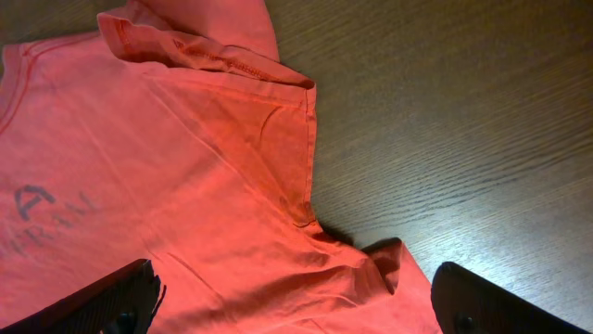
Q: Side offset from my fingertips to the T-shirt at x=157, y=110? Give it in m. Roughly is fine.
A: 0.12 m to the left
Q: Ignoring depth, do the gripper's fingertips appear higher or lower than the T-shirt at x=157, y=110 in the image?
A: lower
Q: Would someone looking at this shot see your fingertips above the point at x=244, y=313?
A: yes
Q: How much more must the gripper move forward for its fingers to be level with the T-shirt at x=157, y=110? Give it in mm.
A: 196 mm
